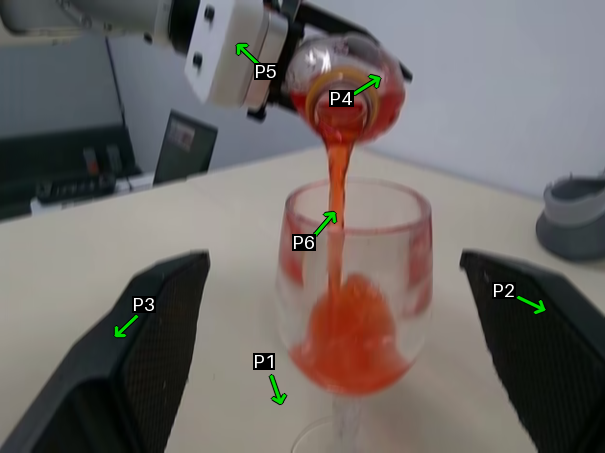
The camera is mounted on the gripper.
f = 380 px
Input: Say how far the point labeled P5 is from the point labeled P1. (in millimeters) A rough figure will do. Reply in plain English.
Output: Going straight from the point labeled P5 to the point labeled P1 covers 232 millimeters.
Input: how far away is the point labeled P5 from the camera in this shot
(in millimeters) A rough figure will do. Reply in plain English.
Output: From the lens, the point labeled P5 is about 153 millimeters away.
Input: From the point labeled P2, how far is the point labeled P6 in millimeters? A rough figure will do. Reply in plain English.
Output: The estimated distance from the point labeled P6 to the point labeled P2 is 110 millimeters.
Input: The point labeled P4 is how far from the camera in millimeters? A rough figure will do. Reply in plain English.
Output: The z-distance from the camera to the point labeled P4 is 160 millimeters.
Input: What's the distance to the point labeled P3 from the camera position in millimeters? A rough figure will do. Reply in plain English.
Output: The distance from the camera to the point labeled P3 is 60 millimeters.
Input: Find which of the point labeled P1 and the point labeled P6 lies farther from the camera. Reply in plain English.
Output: Between the point labeled P1 and the point labeled P6, the more distant from the lens is the point labeled P1.
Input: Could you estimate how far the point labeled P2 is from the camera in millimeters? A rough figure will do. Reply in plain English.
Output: The point labeled P2 has a depth from the camera of 70 millimeters.
